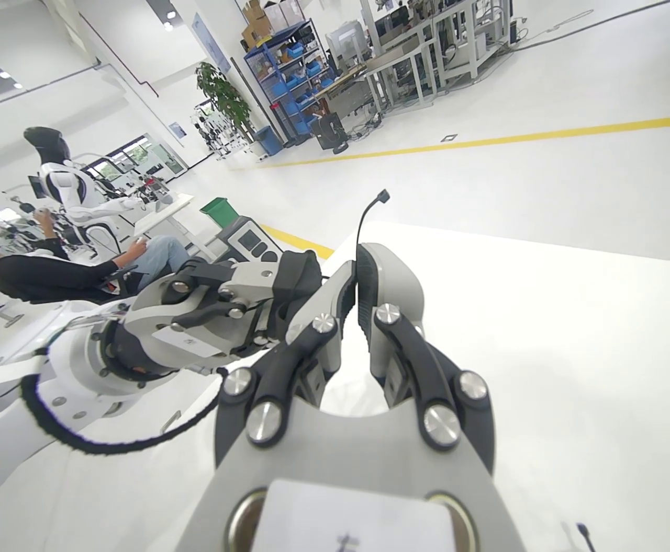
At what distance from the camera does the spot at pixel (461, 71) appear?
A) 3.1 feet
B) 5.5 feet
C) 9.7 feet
C) 9.7 feet
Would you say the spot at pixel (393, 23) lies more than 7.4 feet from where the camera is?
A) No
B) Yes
B) Yes
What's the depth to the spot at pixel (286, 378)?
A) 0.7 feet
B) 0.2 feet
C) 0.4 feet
B) 0.2 feet
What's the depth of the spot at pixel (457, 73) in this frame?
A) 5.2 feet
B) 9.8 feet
B) 9.8 feet
